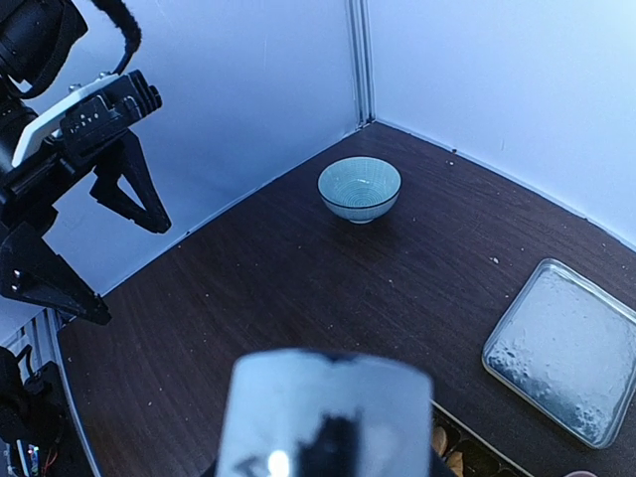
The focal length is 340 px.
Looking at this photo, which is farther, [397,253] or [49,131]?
[397,253]

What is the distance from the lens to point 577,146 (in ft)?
1.283

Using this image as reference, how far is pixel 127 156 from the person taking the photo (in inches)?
8.25

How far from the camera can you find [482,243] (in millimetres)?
417

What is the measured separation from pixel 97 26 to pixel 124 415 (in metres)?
0.473

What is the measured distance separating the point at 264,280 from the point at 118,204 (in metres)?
0.222

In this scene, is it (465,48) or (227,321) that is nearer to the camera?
(227,321)

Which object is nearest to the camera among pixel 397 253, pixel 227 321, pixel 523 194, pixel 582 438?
pixel 582 438

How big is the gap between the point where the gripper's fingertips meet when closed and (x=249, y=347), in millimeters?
286

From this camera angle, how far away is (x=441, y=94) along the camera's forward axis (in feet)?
1.785

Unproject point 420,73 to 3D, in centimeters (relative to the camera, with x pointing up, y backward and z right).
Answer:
(29.7, -54.7, 17.8)

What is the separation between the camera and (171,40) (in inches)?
14.93

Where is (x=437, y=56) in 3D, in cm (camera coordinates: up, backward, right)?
(30.9, -49.9, 19.7)

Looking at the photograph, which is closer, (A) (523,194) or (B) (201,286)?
(B) (201,286)

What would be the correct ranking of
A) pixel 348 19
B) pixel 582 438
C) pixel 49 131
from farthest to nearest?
1. pixel 348 19
2. pixel 582 438
3. pixel 49 131

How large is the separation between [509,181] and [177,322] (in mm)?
543

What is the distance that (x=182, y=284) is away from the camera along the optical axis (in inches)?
16.95

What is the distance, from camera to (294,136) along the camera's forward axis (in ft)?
1.998

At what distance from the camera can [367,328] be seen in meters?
0.357

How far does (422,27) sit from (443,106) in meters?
0.150

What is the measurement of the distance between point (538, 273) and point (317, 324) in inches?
11.11

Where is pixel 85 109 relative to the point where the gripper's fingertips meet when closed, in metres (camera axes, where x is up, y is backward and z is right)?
(0.113, -0.030, -0.112)

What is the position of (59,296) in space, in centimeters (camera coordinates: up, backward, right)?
(-3.6, -15.6, -15.7)

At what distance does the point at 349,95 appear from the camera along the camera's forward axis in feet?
2.147

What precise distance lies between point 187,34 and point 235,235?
0.303m

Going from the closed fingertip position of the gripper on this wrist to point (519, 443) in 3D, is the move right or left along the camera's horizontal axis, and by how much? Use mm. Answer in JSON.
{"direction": "right", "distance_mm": 185}

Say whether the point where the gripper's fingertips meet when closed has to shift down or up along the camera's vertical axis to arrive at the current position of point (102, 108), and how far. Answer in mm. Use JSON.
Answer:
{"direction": "up", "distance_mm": 112}
